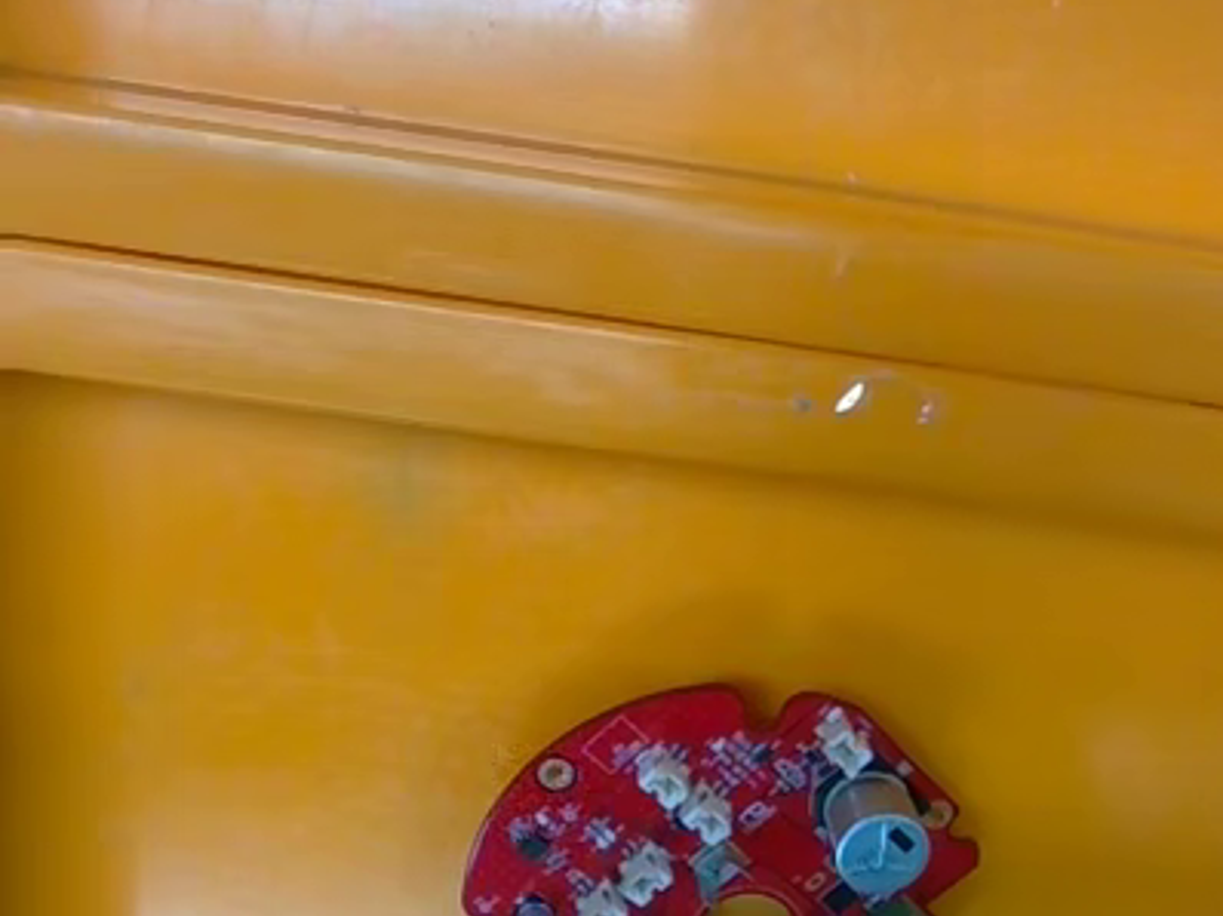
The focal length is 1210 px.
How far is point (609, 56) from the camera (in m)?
0.189
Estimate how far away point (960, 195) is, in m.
0.194
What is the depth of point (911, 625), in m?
0.215
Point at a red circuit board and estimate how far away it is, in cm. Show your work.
Pixel: (582, 819)
Opposite edges: (468, 875), (935, 895)
Size in the image = √((935 - 468)² + (895 - 875)²) = 467 px
Actual size ≈ 8.7 cm
Distance = focal length × actual size / size in the image = 1210 × 8.7 / 467 = 22.5 cm
